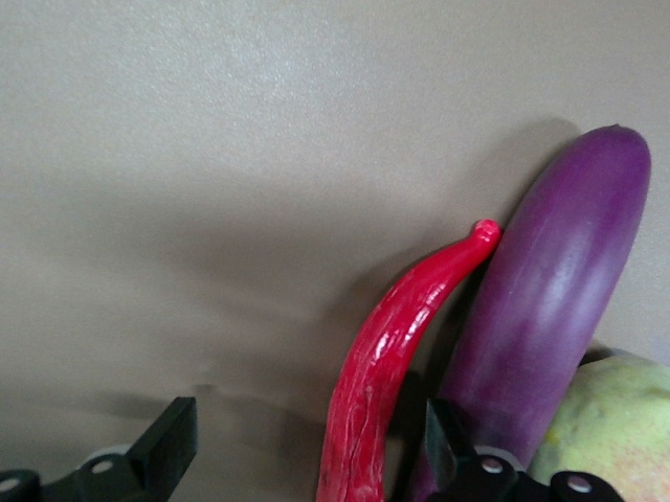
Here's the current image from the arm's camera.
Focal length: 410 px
What distance separates pixel (291,86) from the camera in inches? Reply in plain English. It's 5.4 inches away.
In this picture, how far from the camera is the chili pepper in inches? Reply in plain English. It may not be in the frame, in which case answer "none". The camera is 5.7 inches from the chili pepper.
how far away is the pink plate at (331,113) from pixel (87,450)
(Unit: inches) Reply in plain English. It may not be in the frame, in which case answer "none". none
